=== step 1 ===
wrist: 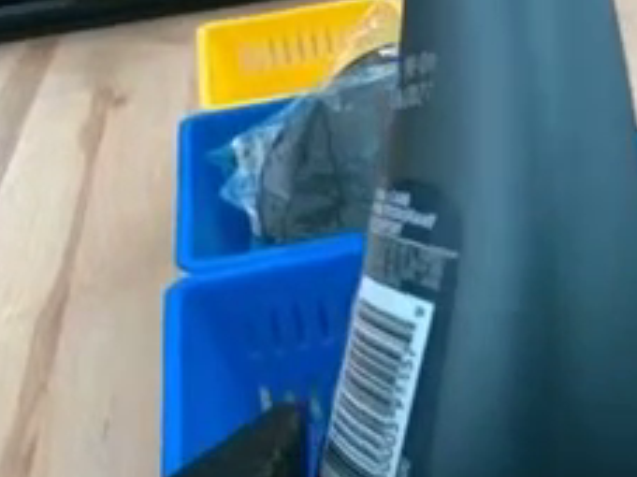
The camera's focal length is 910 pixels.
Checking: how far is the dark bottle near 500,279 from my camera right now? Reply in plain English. Around 8.5 cm.
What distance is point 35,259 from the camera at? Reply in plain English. Its depth is about 39.2 cm.
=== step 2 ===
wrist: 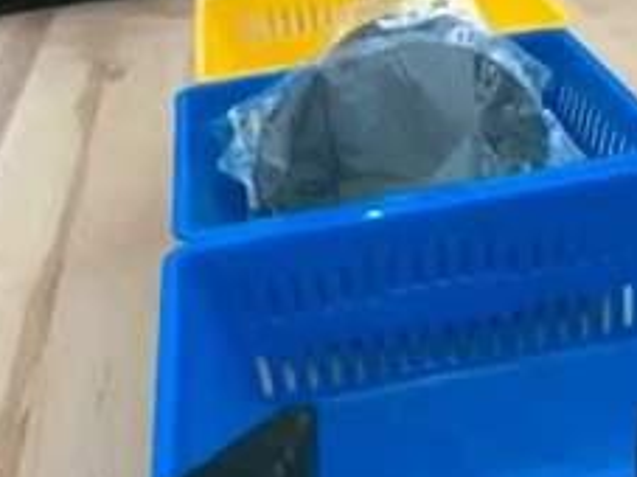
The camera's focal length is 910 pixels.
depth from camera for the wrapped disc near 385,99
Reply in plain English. Around 30.1 cm.
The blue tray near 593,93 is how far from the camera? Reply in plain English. Roughly 31.4 cm.
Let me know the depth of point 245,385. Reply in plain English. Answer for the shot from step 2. Somewhere near 26.4 cm.
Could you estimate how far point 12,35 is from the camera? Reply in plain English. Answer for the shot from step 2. 62.3 cm.
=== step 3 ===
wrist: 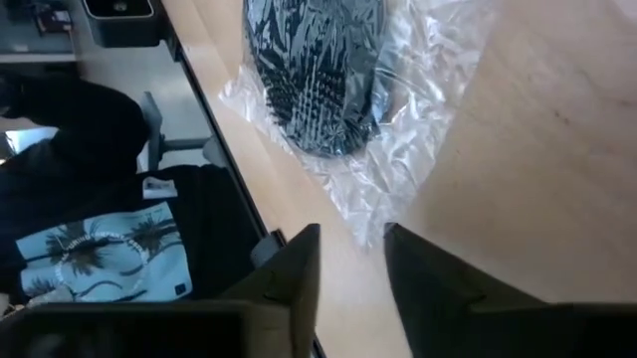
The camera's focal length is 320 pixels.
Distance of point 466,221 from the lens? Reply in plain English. Close to 10.8 cm.
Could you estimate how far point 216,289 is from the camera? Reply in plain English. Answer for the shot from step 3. I'd say 38.7 cm.
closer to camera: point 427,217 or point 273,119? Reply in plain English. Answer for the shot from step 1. Point 427,217 is closest.
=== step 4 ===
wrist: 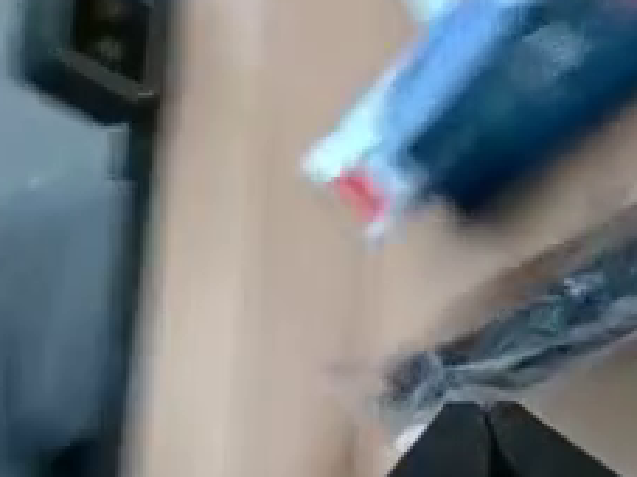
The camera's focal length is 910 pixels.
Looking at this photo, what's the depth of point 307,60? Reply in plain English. About 31.6 cm from the camera.
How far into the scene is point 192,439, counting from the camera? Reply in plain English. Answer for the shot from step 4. 29.0 cm or so.
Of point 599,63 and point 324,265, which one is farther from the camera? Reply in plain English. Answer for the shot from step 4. I think point 324,265.
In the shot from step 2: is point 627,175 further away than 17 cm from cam Yes
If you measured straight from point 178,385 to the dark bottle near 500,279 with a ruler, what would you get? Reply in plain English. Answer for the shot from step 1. About 14.2 cm.
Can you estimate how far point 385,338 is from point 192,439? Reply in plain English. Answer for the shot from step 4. 7.7 cm
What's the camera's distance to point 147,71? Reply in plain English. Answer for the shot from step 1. Depth: 58.0 cm.
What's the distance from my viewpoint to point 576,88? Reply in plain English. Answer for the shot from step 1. Roughly 8.9 cm from the viewpoint.
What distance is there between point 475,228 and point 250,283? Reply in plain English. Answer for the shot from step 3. Straight line: 7.8 cm.
